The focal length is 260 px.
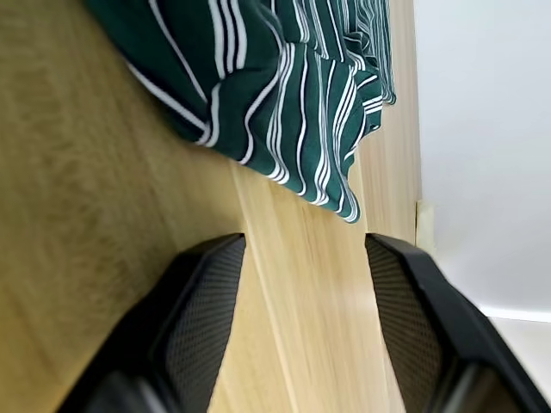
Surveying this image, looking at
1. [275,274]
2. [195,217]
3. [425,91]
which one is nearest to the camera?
[195,217]

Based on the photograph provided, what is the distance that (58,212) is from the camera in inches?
2.56

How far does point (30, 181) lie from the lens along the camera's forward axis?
6.1 centimetres

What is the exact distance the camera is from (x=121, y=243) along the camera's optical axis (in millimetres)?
74

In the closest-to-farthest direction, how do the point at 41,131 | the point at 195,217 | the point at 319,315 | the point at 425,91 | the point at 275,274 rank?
the point at 41,131
the point at 195,217
the point at 275,274
the point at 319,315
the point at 425,91

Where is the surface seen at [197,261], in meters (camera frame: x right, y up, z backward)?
(-0.023, -0.011, -0.072)

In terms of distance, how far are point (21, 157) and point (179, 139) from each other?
0.039 meters

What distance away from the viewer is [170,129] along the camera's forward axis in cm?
8.3

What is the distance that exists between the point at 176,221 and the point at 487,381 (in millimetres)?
89

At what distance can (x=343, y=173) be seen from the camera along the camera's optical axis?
0.183 metres

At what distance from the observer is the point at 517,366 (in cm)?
4.9

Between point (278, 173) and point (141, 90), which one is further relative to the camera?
point (278, 173)

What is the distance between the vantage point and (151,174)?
79 millimetres

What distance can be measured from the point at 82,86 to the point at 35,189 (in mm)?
29

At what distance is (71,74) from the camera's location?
66 mm

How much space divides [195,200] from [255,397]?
0.099 metres

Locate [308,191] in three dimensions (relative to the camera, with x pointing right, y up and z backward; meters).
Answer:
(0.015, 0.016, -0.138)

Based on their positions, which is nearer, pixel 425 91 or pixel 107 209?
pixel 107 209

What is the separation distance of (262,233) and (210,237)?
3.5 centimetres

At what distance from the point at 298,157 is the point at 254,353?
96 millimetres

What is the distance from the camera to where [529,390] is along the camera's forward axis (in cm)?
4.5

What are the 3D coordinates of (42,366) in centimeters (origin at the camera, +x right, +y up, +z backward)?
(-5.9, -3.6, -6.4)

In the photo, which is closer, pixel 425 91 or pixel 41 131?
pixel 41 131
